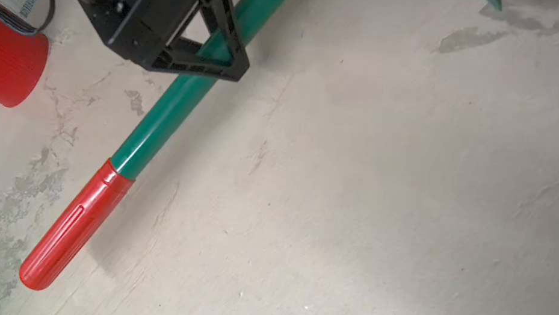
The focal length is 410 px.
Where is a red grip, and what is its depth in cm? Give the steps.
Location: (105, 189)
Opposite edges: (26, 286), (118, 174)
Apparent span = √((118 − 26)² + (286 − 174)²) = 145 px
Real span ≈ 10.8 cm
Depth = focal length × real span / apparent span = 410 × 10.8 / 145 = 30.5 cm
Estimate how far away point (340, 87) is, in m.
0.284
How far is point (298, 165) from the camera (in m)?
0.285
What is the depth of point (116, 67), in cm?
44.0
